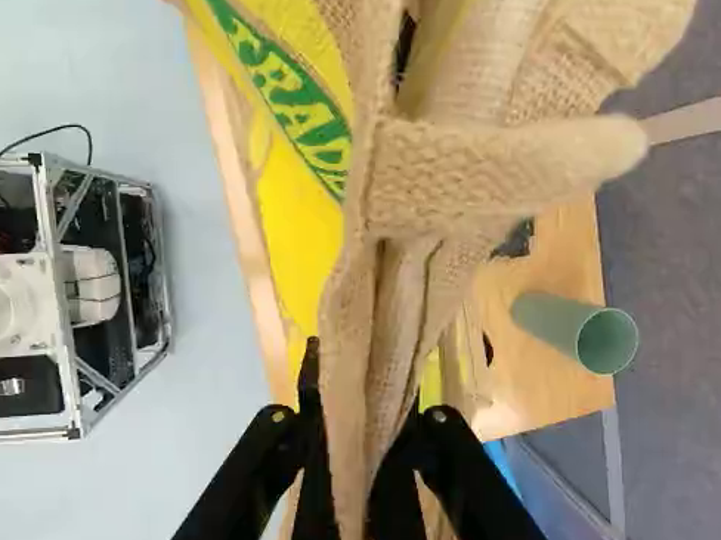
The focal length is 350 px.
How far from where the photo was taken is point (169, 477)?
126.7 centimetres

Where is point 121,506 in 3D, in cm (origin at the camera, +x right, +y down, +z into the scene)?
(-86.4, 85.9, 125.1)

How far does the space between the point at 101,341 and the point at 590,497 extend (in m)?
1.28

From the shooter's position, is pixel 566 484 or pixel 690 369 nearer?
pixel 690 369

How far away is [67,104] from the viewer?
1.07 metres

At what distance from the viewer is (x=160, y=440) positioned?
1246 millimetres

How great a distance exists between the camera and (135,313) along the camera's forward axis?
1.04m

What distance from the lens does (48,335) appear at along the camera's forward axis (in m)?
0.64

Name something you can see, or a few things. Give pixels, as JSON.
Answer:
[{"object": "bag", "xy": [299, 92]}]

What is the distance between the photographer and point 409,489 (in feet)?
0.33

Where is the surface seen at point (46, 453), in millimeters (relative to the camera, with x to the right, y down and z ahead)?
(-1093, 641, 1189)

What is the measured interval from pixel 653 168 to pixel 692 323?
0.834ft

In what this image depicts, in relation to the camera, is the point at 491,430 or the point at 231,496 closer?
the point at 231,496

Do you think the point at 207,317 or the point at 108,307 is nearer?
the point at 108,307

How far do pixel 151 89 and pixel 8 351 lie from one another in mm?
874

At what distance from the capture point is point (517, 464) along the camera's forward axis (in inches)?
47.20

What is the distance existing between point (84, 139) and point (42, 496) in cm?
125.3

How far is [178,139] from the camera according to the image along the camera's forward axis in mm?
1143
